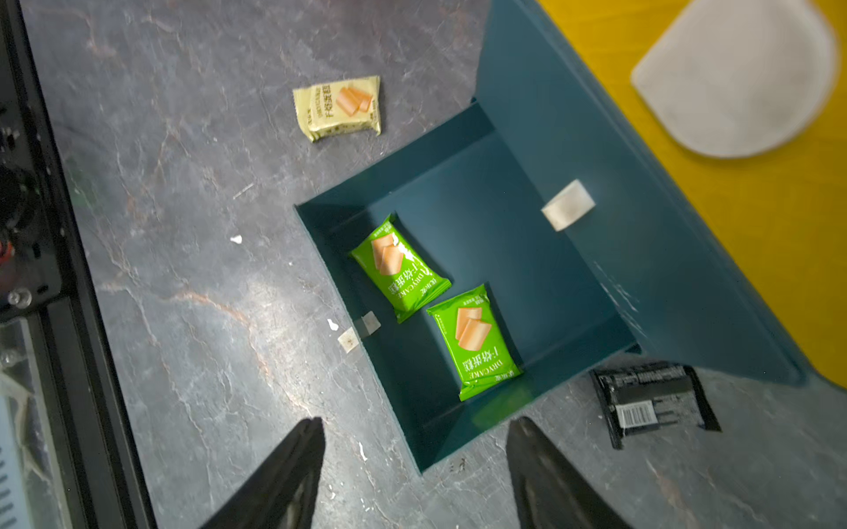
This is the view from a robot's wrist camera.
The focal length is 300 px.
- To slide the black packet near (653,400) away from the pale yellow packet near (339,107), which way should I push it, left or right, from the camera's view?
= right
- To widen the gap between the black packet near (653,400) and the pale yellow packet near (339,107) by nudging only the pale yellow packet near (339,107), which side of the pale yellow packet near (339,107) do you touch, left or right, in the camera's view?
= right
